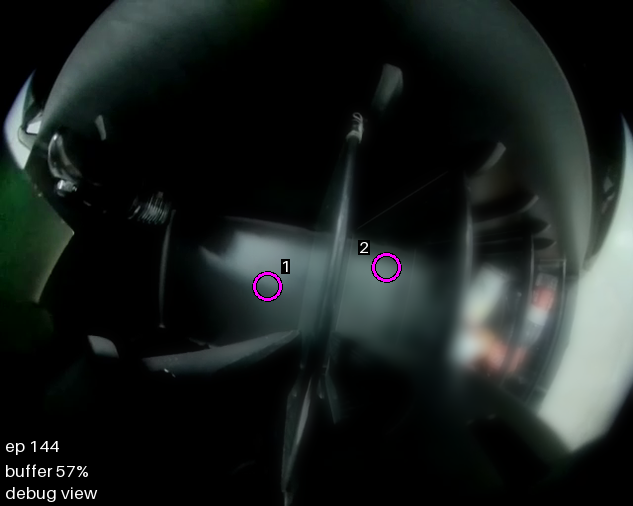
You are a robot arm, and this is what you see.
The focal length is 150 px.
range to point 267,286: 10.4 in
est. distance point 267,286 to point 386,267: 9.0 in
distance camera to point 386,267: 10.9 in
